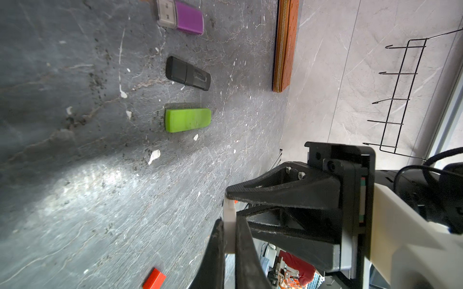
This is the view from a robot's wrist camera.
**To avoid crossing, the arm entering from the image's left edge should take which object, the purple plastic usb drive or the brown leather wallet?**
the purple plastic usb drive

**If this image were shown on a transparent display and viewed from its back, is the purple plastic usb drive to the right or left of the brown leather wallet?**
right

**Suppose a cable pulls the purple plastic usb drive and the brown leather wallet toward the lens at the same speed. Does the brown leather wallet arrive first?**
no

**If a point cloud filter discards everything beyond a cutoff distance, which of the brown leather wallet or the purple plastic usb drive could survive while the other is cut?**
the purple plastic usb drive

